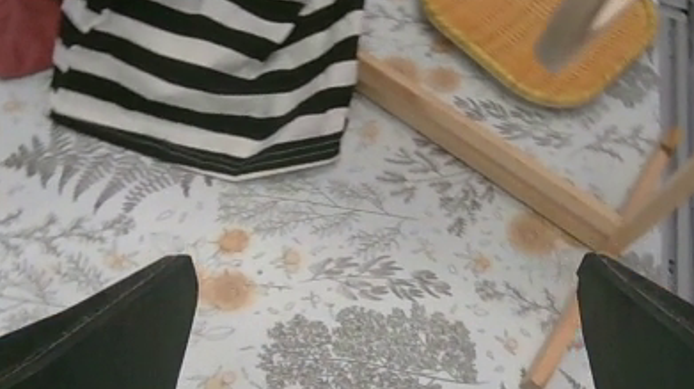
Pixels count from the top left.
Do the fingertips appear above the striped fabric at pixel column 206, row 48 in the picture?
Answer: No.
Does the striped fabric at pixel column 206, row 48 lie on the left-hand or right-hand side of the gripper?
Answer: Left.
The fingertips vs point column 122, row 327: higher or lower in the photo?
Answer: In the photo, the fingertips appear higher than point column 122, row 327.
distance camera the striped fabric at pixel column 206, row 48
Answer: Estimated at 53.5 centimetres.
